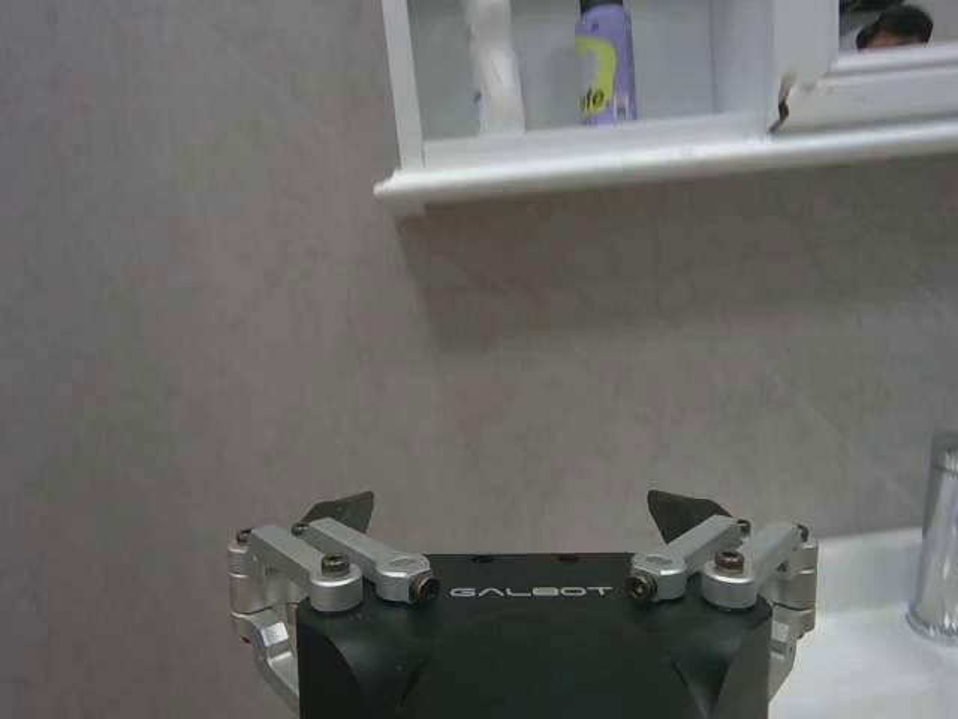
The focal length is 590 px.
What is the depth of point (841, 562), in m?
0.58
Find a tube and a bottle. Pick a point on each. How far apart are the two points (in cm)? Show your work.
Tube: pixel (494, 68), depth ≈ 44.8 cm
Bottle: pixel (606, 62), depth ≈ 44.9 cm
Gap in the image plane ≈ 8.6 cm
Depth gap = 44.9 - 44.8 = 0.1 cm
Straight-line distance = √(gap in the image plane² + depth gap²) = √(8.6² + 0.1²) = 8.6 cm
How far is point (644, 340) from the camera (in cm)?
55.3
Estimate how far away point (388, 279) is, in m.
0.53
